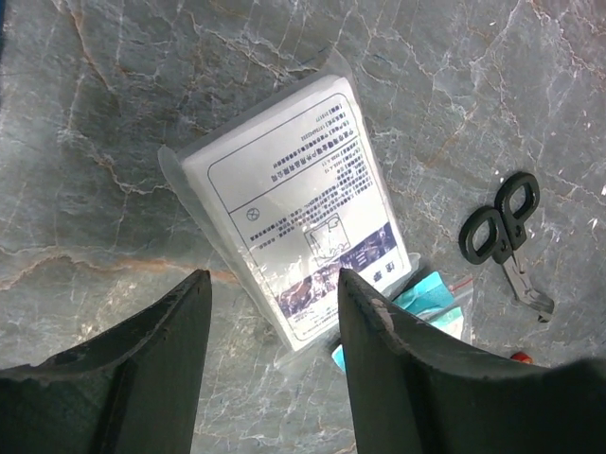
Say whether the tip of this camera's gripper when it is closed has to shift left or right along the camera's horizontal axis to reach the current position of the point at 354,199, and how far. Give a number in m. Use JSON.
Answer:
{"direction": "right", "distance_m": 0.031}

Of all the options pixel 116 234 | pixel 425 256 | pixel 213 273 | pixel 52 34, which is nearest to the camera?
pixel 52 34

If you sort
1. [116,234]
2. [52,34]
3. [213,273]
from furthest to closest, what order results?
[213,273] > [116,234] > [52,34]

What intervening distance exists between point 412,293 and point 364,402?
0.433 feet

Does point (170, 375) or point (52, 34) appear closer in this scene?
point (170, 375)

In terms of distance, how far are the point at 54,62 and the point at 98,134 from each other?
0.024m

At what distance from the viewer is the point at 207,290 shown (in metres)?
0.136

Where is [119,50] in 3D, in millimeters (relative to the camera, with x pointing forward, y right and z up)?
(126, -58, 56)

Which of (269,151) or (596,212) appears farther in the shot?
(596,212)

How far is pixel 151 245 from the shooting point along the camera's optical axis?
0.152 metres

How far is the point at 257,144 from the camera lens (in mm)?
138

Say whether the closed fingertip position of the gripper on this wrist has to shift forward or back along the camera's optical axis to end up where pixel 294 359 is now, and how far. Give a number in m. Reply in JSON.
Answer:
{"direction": "forward", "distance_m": 0.060}

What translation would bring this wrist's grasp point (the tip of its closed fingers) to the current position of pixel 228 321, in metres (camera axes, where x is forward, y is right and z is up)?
(0.033, -0.022, -0.023)

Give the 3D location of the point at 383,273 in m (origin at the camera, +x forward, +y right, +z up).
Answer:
(0.183, 0.035, -0.021)

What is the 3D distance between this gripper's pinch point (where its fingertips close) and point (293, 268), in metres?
0.013

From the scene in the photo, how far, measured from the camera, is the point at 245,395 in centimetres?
20.1

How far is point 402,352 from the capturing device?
77 mm

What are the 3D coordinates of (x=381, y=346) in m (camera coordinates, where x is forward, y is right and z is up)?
(0.085, 0.016, -0.025)

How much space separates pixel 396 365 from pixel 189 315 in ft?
0.184

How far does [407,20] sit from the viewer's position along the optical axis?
174mm

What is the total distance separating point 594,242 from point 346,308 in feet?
0.935

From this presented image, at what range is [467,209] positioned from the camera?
0.236 meters

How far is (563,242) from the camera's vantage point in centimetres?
29.9

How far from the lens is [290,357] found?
0.208 metres

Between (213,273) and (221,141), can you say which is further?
(213,273)

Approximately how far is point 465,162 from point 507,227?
0.057 m

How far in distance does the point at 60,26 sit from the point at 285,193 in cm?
8.6
